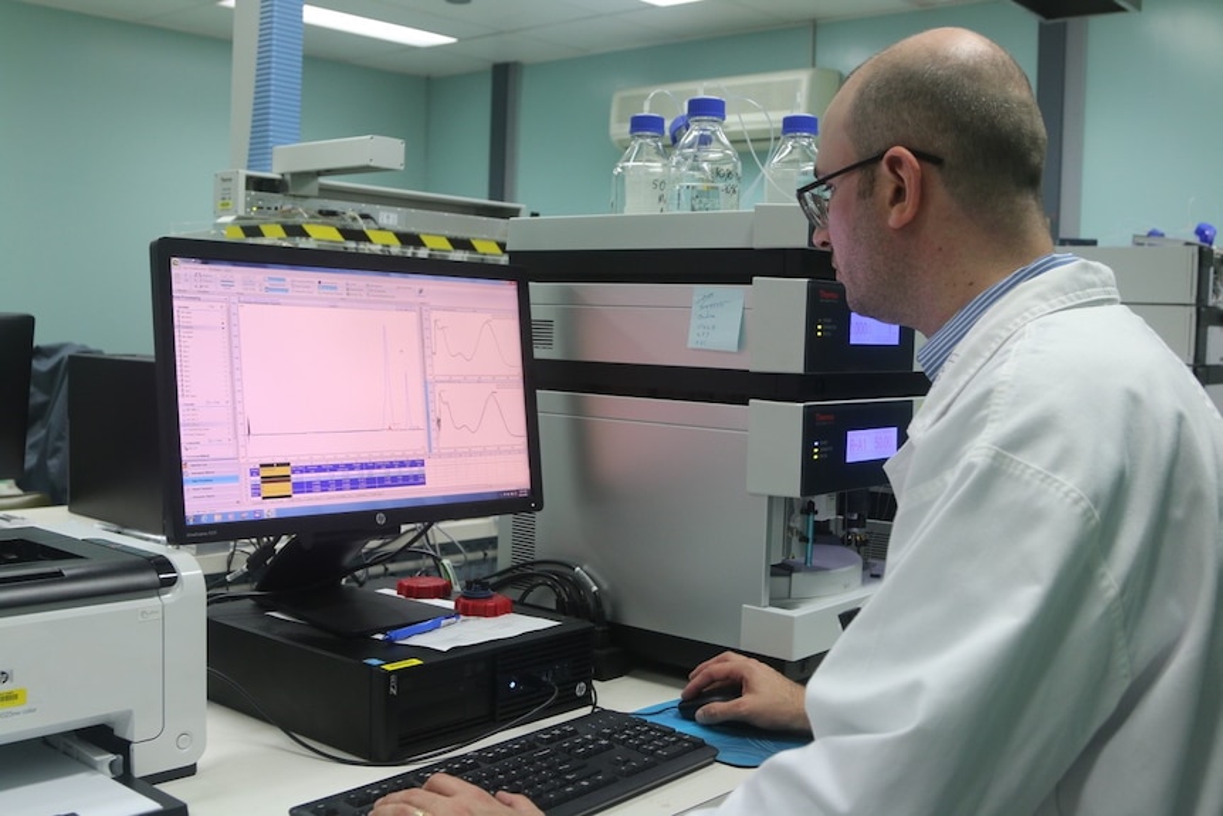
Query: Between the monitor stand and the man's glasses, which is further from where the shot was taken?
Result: the monitor stand
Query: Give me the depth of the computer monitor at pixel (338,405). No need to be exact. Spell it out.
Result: one hundred eighty-two centimetres
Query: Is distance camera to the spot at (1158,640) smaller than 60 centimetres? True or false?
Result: false
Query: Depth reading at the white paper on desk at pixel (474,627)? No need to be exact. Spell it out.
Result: one hundred eighty-nine centimetres
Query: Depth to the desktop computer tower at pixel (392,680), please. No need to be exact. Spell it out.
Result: one hundred seventy centimetres
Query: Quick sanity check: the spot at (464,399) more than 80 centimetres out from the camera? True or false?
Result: true
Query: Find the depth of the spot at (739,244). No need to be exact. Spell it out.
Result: one hundred ninety-seven centimetres
